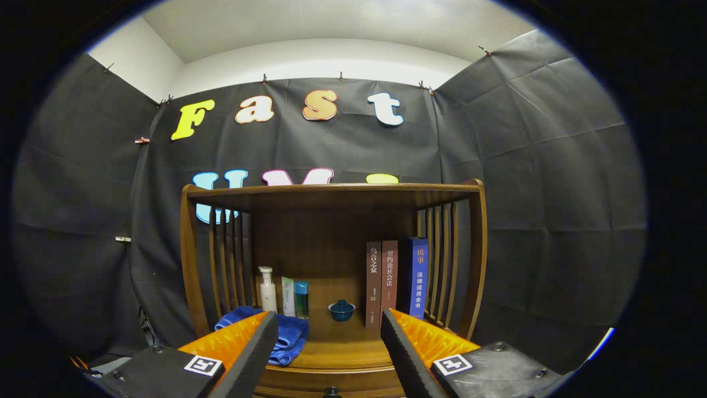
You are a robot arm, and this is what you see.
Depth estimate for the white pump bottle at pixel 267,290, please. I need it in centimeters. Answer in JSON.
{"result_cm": 50.8}
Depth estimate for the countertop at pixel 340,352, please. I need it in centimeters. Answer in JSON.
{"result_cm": 35.0}
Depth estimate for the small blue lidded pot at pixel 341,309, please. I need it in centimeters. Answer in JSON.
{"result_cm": 50.9}
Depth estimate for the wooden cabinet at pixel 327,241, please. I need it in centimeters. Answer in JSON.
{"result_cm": 66.4}
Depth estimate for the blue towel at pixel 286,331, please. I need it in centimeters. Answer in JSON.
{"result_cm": 34.7}
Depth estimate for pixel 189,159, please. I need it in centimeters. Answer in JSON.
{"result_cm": 102.4}
